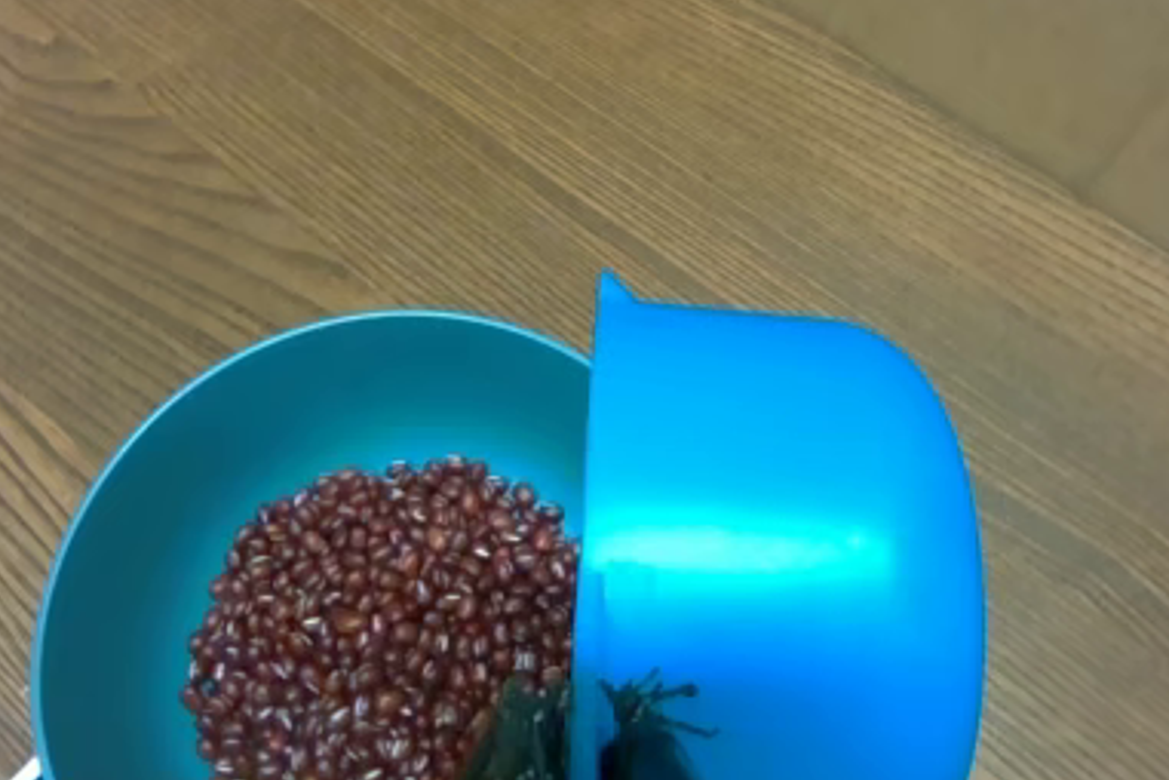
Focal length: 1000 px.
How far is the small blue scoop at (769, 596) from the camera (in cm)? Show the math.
Real size ≈ 4.4 cm
Edges: (582, 586), (983, 608)
Apparent size = sqrt((983 - 582)^2 + (608 - 586)^2) = 402 px
Distance from the camera = focal length * real size / apparent size = 1000 * 4.4 / 402 = 10.9 cm
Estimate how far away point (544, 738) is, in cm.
8.0
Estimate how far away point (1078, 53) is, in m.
0.416
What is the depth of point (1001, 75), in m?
0.446
